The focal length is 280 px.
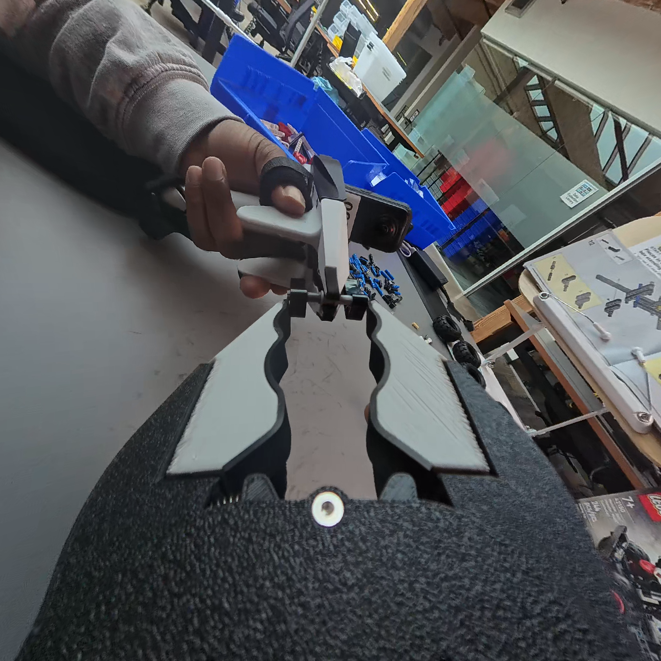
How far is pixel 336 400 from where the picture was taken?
25.6 cm

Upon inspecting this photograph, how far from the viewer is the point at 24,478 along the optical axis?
116 millimetres

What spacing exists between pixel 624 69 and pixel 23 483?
216.29 inches

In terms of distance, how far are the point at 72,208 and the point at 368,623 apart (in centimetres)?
27.4

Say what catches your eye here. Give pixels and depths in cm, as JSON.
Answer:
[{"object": "grey table", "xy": [71, 322], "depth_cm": 15.7}, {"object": "small lego assembly", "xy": [297, 304], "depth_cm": 13.3}, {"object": "instruction booklet", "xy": [590, 293], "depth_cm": 41.4}]

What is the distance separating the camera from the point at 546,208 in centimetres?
356.4

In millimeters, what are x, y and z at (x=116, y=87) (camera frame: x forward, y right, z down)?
(198, -153, -174)

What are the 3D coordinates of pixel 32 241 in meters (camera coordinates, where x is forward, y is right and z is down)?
(0.167, -0.180, -0.054)

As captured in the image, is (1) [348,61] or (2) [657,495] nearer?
(2) [657,495]

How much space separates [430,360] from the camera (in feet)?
0.309

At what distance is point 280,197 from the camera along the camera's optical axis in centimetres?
15.7

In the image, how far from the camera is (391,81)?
367.1cm

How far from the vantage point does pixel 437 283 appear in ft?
2.116

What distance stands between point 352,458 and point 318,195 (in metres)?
0.200

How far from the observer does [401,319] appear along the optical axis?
17.81 inches

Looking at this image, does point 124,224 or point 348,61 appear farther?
point 348,61

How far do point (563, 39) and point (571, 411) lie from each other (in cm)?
511.7

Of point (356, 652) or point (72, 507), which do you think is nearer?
point (356, 652)
